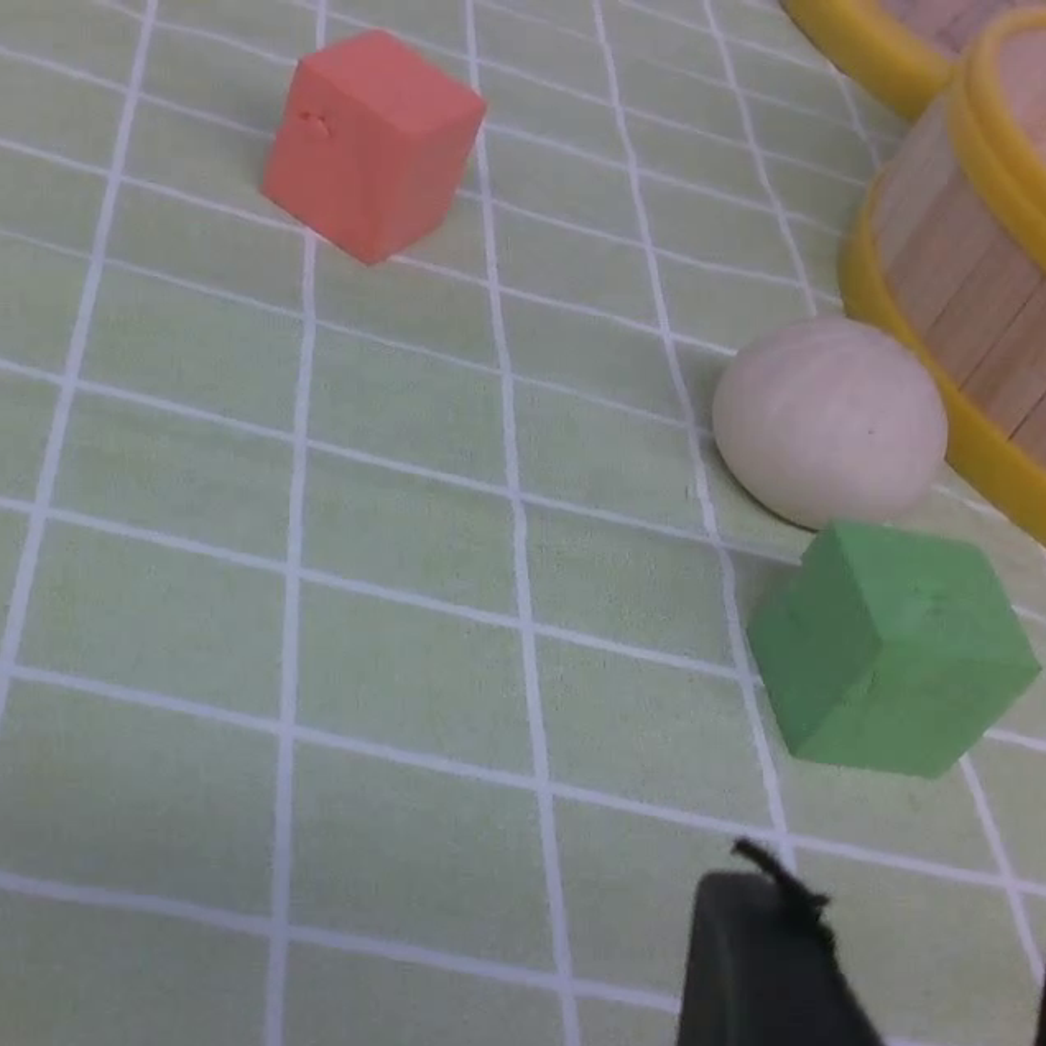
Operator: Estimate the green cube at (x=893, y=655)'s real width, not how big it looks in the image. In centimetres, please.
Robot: Approx. 5.5cm
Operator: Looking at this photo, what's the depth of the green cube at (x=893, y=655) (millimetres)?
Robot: Approx. 274mm
